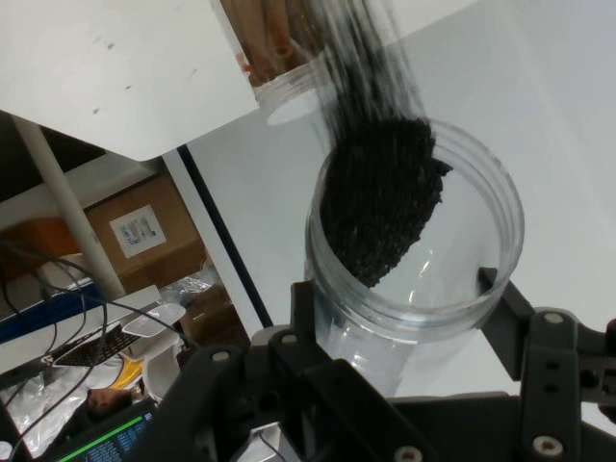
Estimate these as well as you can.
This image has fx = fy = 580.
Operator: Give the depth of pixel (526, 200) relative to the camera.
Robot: roughly 1088 mm
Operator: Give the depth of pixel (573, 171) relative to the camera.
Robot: roughly 1071 mm
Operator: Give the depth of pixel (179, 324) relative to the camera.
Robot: roughly 1910 mm
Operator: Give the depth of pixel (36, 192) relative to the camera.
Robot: roughly 1206 mm
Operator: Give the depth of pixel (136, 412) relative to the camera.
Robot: roughly 1016 mm
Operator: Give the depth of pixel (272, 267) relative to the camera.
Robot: roughly 1173 mm
